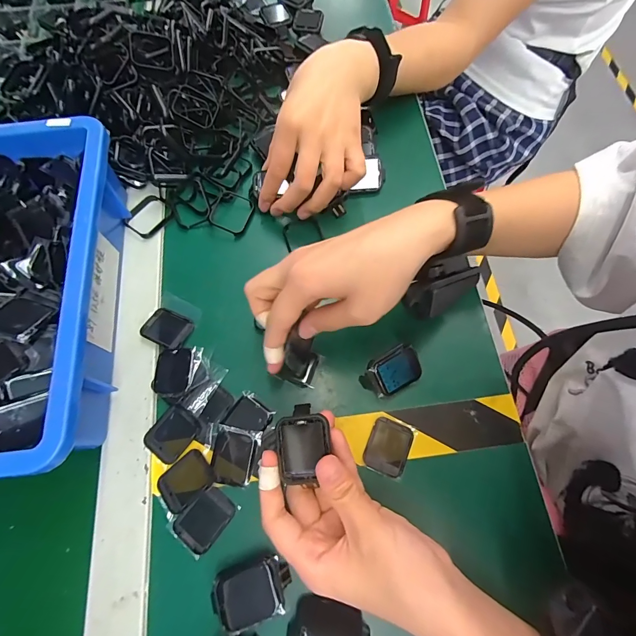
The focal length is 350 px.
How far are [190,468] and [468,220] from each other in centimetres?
27.1

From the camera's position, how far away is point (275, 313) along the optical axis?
23.2 centimetres

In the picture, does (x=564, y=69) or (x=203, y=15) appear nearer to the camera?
(x=203, y=15)

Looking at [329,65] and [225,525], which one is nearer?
[225,525]

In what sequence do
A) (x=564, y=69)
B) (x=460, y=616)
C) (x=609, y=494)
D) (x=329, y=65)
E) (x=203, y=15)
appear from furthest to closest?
(x=564, y=69), (x=203, y=15), (x=329, y=65), (x=609, y=494), (x=460, y=616)

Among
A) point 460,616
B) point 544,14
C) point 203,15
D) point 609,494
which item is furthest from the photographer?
point 544,14

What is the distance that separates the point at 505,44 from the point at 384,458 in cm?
66.9

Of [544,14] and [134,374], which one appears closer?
[134,374]

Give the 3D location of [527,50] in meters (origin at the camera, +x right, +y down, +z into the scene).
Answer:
(0.335, -0.429, 0.564)

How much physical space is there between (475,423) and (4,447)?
1.110ft

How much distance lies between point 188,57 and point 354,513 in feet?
1.541

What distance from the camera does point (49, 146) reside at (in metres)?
0.318

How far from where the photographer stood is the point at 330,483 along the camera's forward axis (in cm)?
21.0

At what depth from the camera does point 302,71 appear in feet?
1.013

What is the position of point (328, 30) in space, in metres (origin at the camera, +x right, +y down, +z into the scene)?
(0.037, -0.976, 1.197)

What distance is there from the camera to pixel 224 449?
28.0 centimetres

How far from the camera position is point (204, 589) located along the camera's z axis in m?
0.248

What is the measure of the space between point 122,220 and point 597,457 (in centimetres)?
47.4

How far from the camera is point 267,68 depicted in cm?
42.6

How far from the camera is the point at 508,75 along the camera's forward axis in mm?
588

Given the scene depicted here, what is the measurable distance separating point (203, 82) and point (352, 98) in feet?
0.595

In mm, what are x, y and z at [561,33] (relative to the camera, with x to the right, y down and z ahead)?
(371, -433, 536)

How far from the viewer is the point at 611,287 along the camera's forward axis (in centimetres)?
30.0
